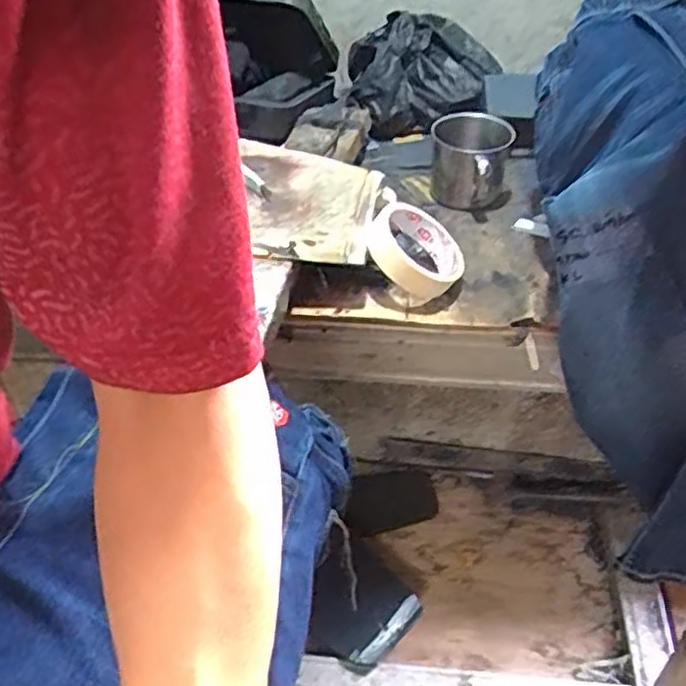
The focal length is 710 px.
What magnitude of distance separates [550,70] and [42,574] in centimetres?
56.0

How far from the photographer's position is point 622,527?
1.349m

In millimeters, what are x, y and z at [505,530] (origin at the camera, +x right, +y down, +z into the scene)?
(326, 376, 1427)

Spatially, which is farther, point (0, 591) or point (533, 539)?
point (533, 539)

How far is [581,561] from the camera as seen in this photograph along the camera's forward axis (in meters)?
1.368

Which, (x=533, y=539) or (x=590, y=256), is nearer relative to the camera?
(x=590, y=256)

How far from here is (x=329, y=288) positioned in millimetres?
649

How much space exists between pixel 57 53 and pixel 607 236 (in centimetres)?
39.4

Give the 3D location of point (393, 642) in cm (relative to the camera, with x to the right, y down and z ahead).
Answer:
(8.4, 50.0, 118.8)

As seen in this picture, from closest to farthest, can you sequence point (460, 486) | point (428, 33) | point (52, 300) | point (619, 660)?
point (52, 300) < point (428, 33) < point (619, 660) < point (460, 486)

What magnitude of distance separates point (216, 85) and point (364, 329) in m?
0.413

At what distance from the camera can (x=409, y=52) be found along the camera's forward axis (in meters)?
0.870

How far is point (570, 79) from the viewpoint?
0.597 meters

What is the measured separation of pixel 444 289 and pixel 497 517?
37.23 inches

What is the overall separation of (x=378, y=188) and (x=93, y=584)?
1.420 ft

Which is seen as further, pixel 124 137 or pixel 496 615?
pixel 496 615

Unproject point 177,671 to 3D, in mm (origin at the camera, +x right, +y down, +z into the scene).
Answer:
(-67, 132, 287)

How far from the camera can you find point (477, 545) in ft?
4.632

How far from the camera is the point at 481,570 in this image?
1.387 meters

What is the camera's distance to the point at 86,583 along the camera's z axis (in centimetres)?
39.5

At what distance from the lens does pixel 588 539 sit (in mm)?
1391

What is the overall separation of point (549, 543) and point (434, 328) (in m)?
0.932

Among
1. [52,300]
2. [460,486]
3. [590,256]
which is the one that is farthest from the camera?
[460,486]
